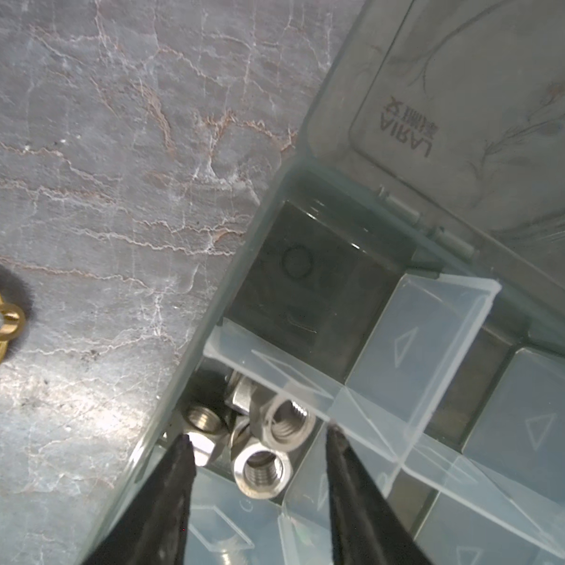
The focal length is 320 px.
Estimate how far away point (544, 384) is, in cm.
14.5
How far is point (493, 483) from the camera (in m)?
0.145
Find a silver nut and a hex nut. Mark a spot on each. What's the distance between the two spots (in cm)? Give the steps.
Silver nut: pixel (281, 422), depth ~ 13.5 cm
Hex nut: pixel (203, 424), depth ~ 13.9 cm
Gap across the image ~ 3.4 cm
Depth gap = 13.9 - 13.5 = 0.4 cm
Distance = sqrt(gap across the image**2 + depth gap**2) = sqrt(3.4**2 + 0.4**2) = 3.4 cm
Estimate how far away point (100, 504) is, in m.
0.155
